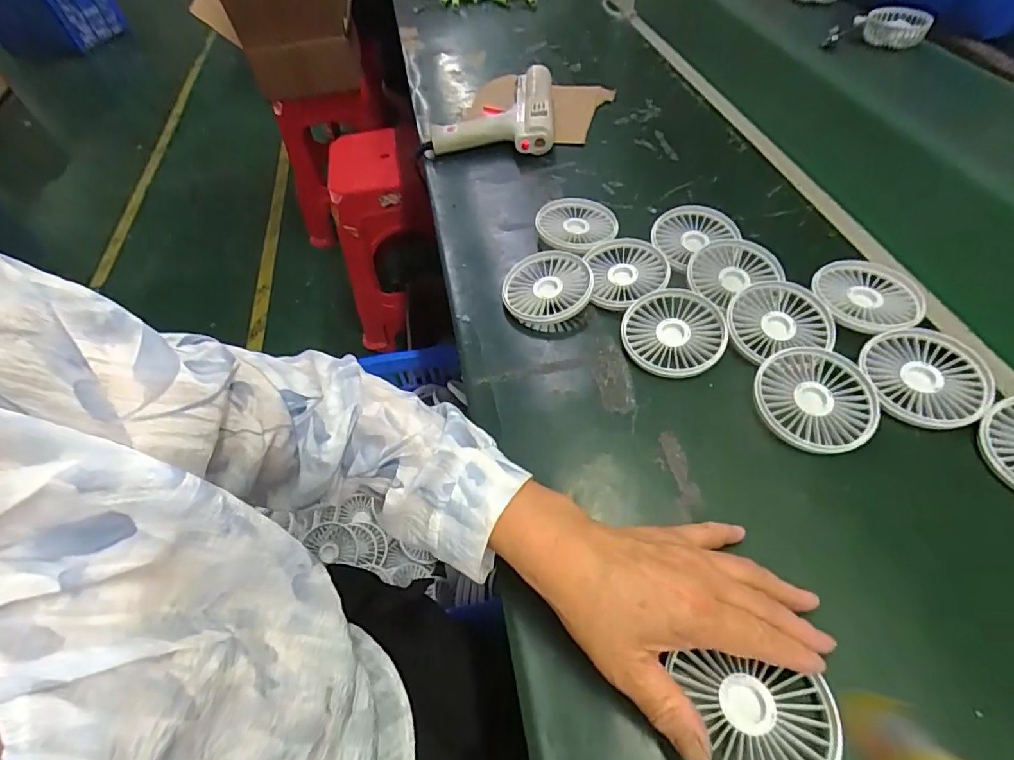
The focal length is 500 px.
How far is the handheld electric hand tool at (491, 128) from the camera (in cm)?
69.6
